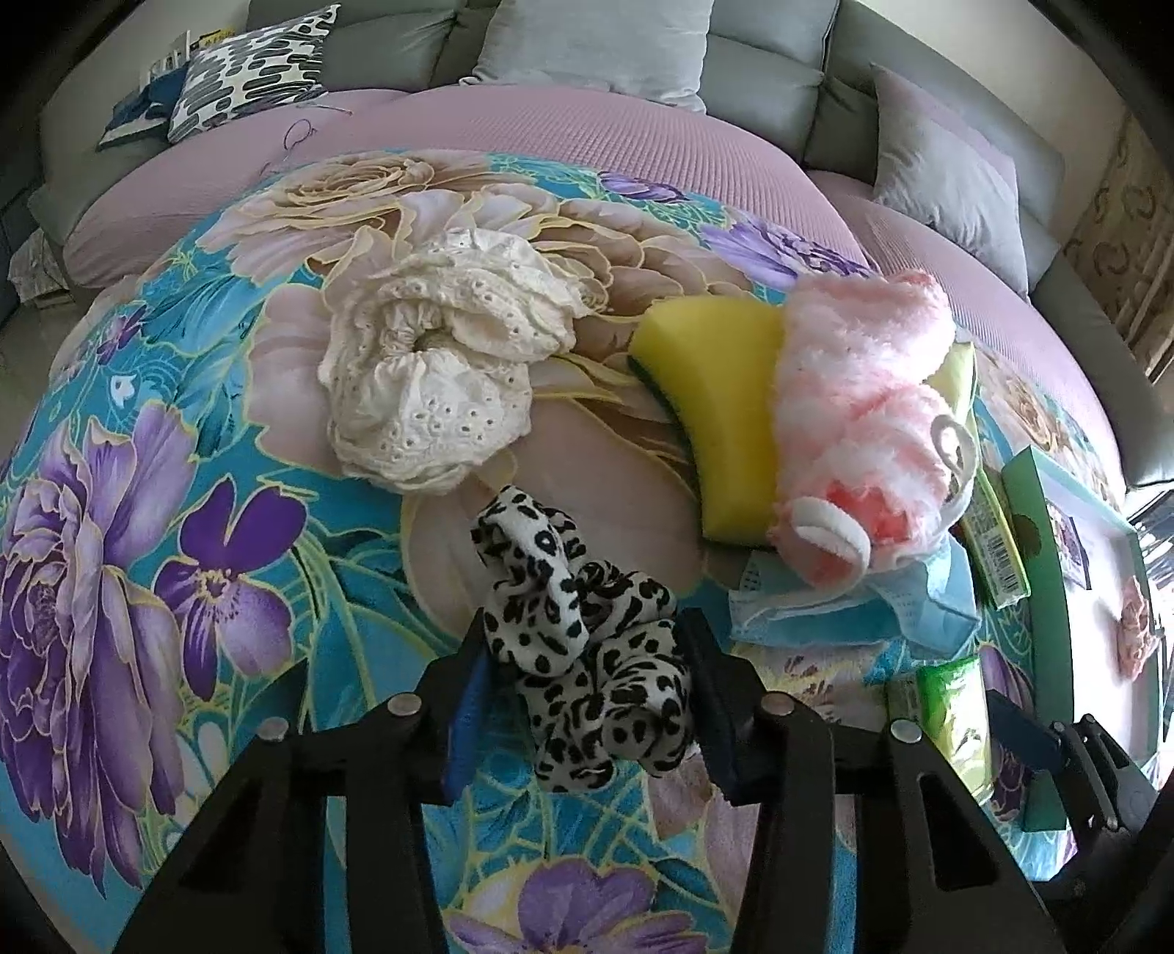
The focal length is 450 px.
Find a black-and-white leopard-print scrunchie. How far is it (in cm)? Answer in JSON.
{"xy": [587, 652], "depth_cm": 9.9}
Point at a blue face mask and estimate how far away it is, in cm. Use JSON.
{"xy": [858, 601], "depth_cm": 9.5}
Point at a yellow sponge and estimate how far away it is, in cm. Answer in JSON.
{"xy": [720, 410], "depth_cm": 13.6}
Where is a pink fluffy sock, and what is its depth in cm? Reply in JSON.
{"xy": [858, 425], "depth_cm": 9.5}
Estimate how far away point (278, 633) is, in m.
0.108
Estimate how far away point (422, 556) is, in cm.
13.0
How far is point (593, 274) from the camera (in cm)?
20.6
